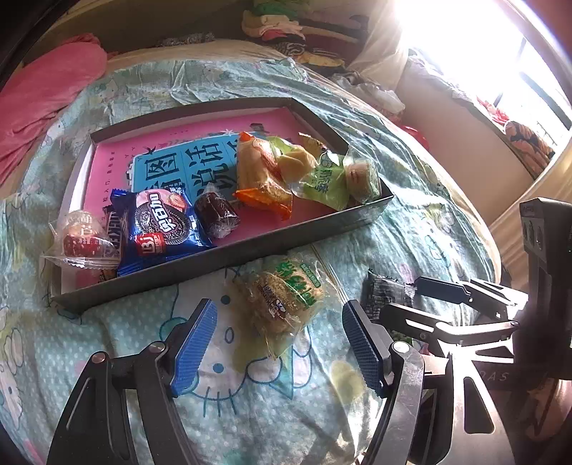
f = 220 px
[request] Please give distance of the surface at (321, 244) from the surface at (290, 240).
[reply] 3.9 centimeters
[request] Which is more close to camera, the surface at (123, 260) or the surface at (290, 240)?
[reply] The surface at (123, 260)
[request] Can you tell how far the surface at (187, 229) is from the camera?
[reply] 14.1 centimeters
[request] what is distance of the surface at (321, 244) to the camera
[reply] 19.0 centimeters
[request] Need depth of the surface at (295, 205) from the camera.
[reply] 18.7 centimeters
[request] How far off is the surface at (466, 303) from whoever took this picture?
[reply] 14.4 centimeters
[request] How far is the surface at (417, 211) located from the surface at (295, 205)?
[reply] 17.9 centimeters
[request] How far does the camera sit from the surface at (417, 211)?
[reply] 25.0 centimeters
